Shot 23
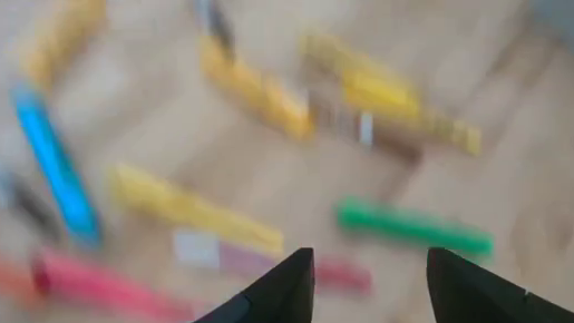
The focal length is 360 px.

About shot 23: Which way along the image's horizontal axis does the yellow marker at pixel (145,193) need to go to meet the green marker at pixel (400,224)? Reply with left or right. right
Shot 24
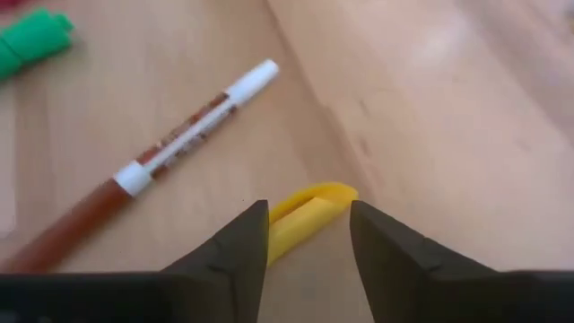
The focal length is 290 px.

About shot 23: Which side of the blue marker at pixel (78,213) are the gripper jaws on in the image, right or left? right
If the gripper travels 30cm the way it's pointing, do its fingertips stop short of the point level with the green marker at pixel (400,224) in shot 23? No
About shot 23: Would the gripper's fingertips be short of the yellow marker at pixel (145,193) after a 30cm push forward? No
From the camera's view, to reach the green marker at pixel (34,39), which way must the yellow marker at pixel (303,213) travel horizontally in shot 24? left
